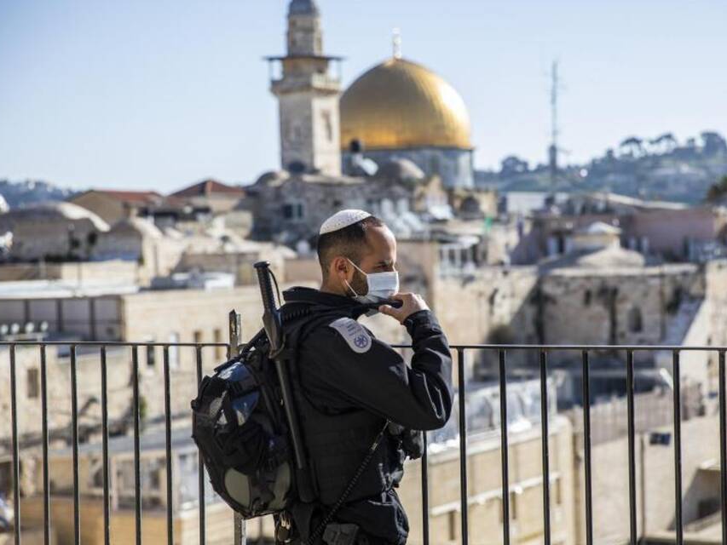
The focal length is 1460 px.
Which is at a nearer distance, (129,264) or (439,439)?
(439,439)

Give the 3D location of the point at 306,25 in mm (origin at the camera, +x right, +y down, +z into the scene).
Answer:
(-1913, -8264, 48810)

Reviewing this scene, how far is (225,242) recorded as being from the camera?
35.1 metres

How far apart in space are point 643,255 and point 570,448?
781 inches

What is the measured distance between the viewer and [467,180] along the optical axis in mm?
53849

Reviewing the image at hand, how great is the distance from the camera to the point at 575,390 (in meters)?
30.6

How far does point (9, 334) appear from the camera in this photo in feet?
75.2

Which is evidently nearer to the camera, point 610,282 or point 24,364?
point 24,364

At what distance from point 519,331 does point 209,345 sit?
106 feet

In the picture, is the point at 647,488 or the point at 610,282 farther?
the point at 610,282

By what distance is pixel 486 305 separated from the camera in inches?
1388

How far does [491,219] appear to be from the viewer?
45225 millimetres

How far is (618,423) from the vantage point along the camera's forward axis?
81.8 ft

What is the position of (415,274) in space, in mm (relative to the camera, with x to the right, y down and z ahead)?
(1175, 48, 32939)

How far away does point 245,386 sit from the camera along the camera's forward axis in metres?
3.26

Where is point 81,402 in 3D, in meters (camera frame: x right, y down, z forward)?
(-3.90, 1.80, 20.13)

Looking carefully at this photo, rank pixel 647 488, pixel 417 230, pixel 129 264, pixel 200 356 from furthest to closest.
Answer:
1. pixel 417 230
2. pixel 129 264
3. pixel 647 488
4. pixel 200 356

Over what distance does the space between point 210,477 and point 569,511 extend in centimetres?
1997

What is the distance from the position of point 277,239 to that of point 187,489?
952 inches

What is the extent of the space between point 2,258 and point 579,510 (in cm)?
1576

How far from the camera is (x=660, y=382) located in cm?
2946

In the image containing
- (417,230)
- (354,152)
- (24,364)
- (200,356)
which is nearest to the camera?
(200,356)

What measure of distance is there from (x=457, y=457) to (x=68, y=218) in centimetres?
1693
